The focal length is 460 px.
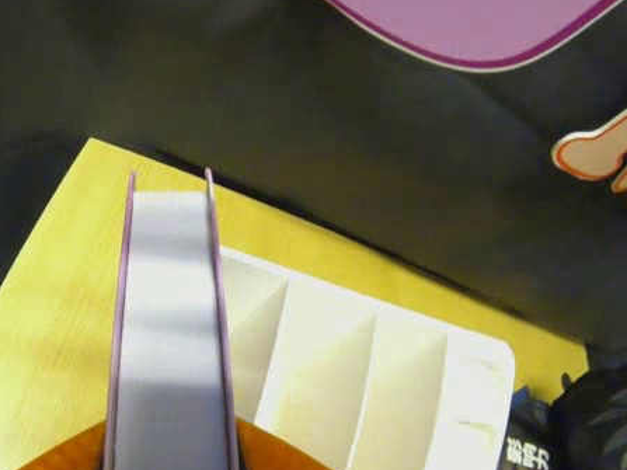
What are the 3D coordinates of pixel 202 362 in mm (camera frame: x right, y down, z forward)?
(-29, 41, 118)

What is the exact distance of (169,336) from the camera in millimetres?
121

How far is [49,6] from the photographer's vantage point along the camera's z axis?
0.684 feet

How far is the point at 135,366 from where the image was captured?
4.37 inches

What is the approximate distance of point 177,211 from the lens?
6.15 inches

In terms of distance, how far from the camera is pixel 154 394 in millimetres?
106

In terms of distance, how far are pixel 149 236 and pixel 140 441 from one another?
79mm

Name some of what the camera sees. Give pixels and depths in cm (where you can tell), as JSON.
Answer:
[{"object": "yellow table", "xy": [37, 343]}, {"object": "white bookshelf", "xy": [368, 387]}, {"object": "book", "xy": [170, 387], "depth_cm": 10.9}]

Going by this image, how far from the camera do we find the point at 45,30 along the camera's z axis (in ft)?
0.731

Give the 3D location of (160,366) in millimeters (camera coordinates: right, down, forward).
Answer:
(-40, 42, 113)

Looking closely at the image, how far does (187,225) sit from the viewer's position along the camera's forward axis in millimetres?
153

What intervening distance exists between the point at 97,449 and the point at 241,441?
4.1 cm

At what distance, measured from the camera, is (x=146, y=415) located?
10.1 centimetres

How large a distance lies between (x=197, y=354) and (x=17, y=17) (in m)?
0.262
